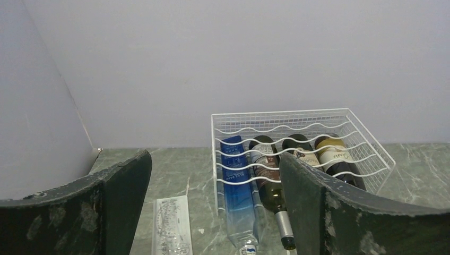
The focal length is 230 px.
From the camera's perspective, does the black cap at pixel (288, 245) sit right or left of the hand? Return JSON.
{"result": "right"}
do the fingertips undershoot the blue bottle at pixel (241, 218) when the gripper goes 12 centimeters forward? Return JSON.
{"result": false}
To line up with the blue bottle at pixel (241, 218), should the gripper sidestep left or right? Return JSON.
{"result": "right"}
